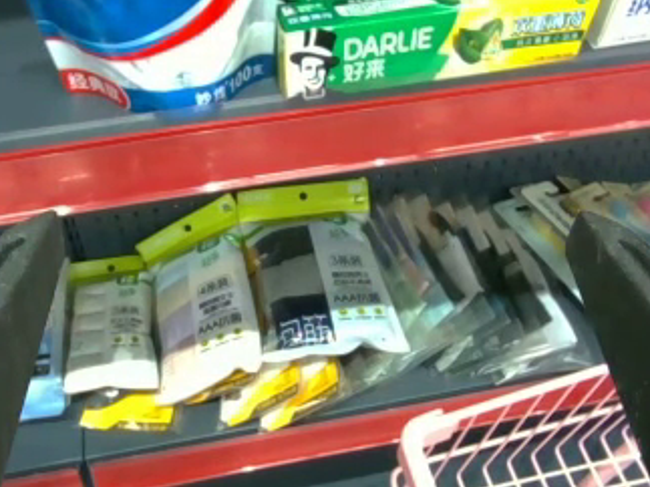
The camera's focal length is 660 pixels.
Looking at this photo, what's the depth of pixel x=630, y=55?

Depth: 16.0 inches.

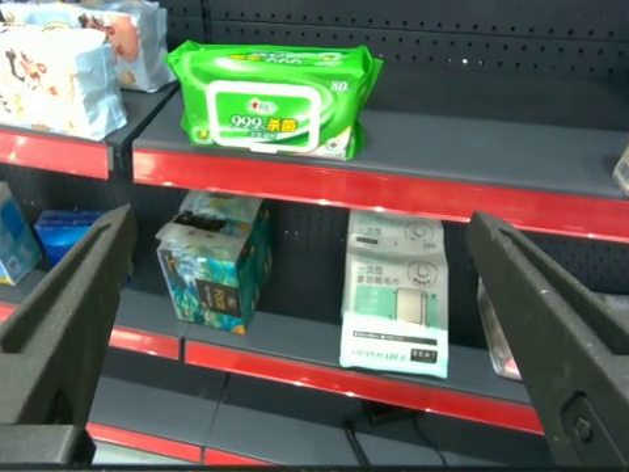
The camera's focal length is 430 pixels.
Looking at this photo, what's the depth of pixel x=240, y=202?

Depth: 28.8 inches.

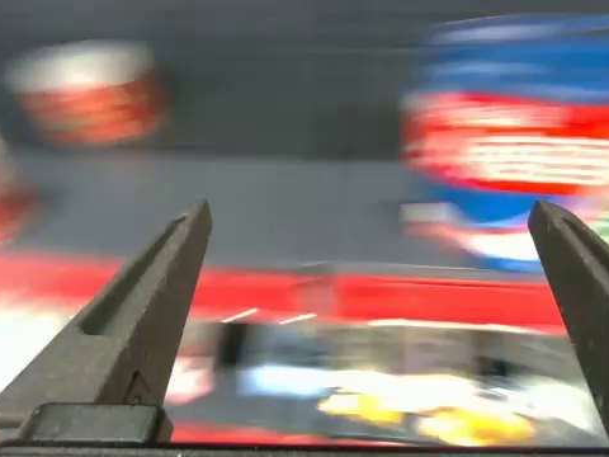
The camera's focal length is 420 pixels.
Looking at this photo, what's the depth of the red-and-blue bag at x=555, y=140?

Depth: 8.6 inches.

